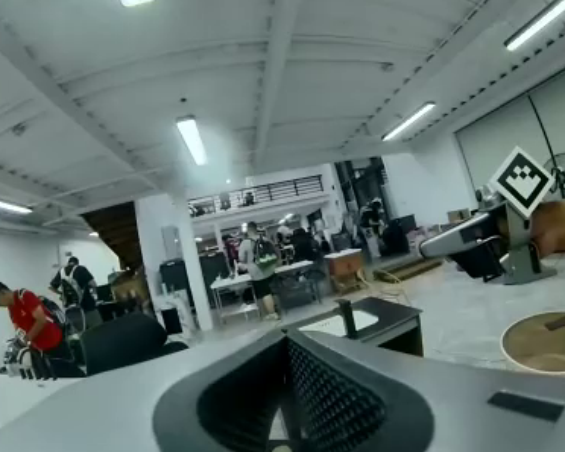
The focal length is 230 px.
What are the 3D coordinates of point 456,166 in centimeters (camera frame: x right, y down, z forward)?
(366.8, -123.9, 408.9)

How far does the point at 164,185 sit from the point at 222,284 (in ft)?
7.000

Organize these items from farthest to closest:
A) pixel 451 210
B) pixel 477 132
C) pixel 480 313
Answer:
pixel 451 210, pixel 477 132, pixel 480 313

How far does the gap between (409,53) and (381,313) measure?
2.656 meters

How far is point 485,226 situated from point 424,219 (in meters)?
6.003

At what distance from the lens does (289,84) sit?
2.282m

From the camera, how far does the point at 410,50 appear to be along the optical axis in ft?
6.318

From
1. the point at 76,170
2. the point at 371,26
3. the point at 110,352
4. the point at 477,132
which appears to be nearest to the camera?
the point at 110,352

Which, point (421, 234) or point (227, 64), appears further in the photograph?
point (421, 234)

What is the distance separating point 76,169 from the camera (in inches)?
104.31

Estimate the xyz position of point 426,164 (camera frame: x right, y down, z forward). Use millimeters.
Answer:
(3386, -1430, 4805)

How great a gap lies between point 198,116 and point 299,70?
50.35 inches

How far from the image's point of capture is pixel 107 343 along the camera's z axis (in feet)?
2.105

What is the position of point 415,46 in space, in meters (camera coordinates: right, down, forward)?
(1.428, -1.908, 1.856)

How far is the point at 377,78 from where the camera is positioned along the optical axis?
2.409 metres

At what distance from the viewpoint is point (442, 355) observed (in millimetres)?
1605

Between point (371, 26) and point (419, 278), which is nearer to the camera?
point (371, 26)

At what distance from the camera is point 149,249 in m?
4.237

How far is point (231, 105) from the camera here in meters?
2.423

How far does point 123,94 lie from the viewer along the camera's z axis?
172.1 cm

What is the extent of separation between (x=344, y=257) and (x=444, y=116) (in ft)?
11.793

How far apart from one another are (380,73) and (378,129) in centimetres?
170.5
